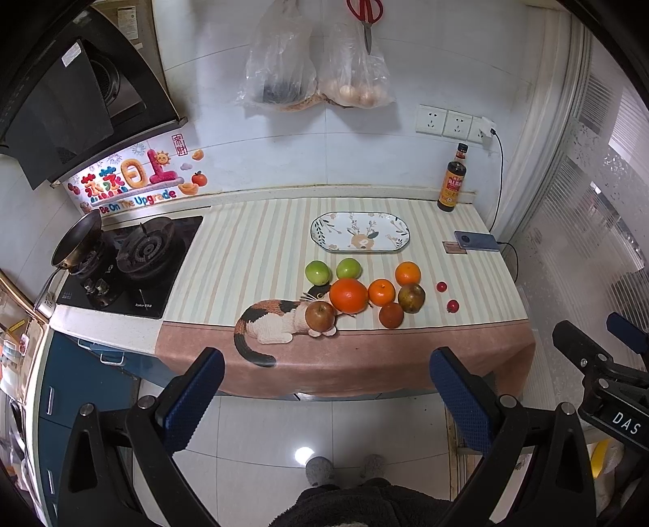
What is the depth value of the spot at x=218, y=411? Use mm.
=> Approx. 1069mm.
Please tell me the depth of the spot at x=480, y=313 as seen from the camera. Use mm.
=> Approx. 530mm.
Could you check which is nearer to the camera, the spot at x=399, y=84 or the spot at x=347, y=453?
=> The spot at x=399, y=84.
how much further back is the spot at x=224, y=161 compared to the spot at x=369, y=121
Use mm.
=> Approx. 96mm.
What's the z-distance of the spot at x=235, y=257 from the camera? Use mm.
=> Approx. 657mm.
